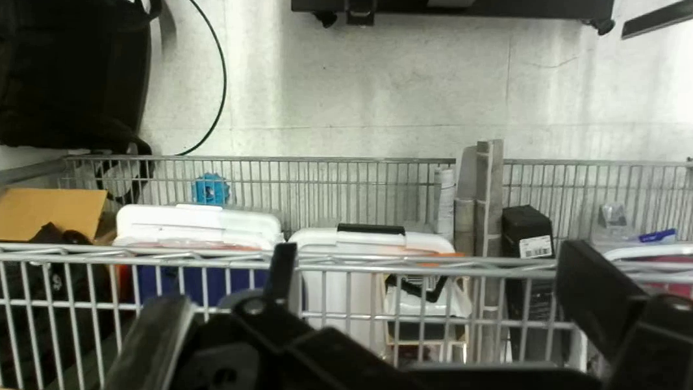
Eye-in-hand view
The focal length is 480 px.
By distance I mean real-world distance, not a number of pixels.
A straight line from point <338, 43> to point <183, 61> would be 35.2 centimetres long.
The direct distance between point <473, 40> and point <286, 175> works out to 48.7 centimetres.
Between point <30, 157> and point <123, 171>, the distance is 17.7 centimetres.
